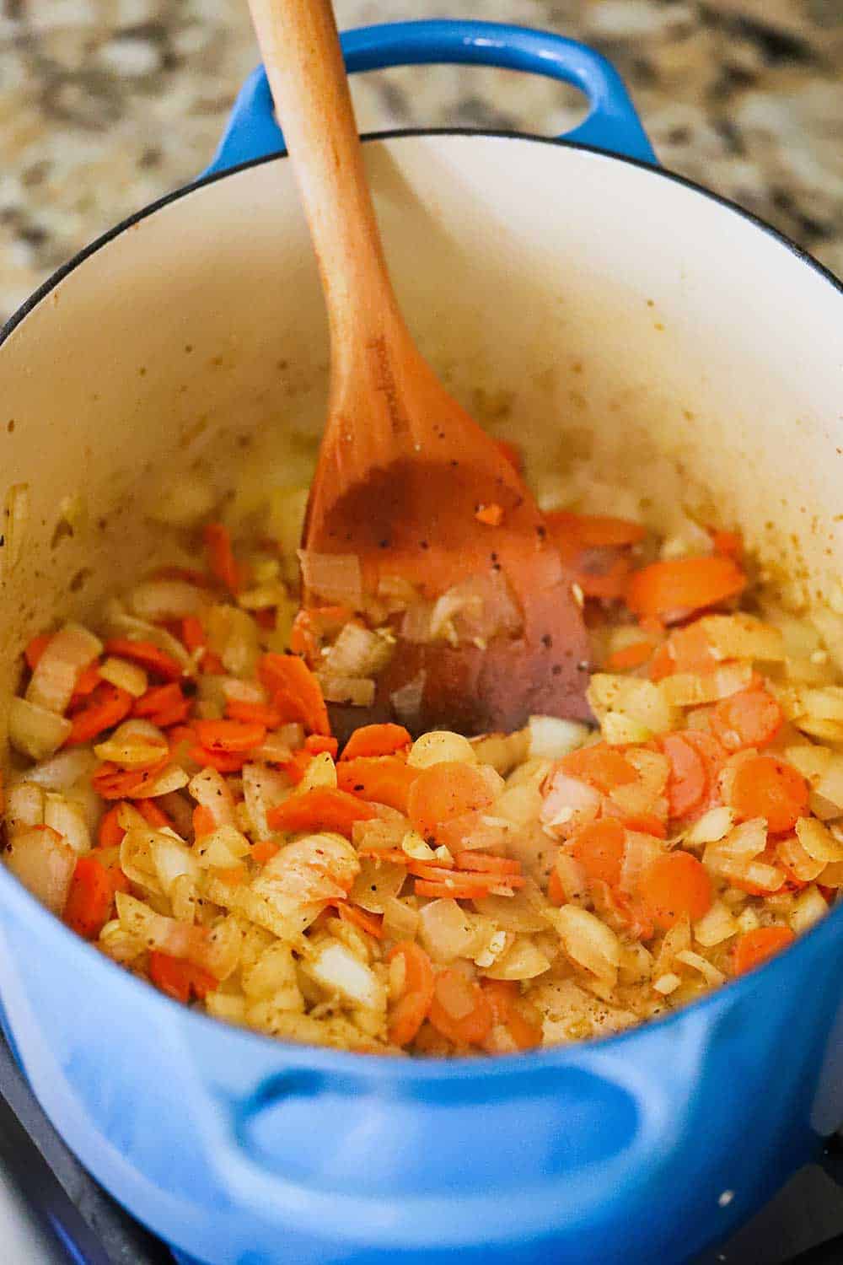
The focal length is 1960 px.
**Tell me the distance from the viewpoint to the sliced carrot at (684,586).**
58.0 cm.

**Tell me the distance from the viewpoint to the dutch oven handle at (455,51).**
52.4 cm.

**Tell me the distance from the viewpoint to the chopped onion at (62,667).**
54.2 cm.

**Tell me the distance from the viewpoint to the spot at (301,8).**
47.9 cm.

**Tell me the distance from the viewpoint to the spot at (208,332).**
55.6 cm.

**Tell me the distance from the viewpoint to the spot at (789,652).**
56.7 cm.

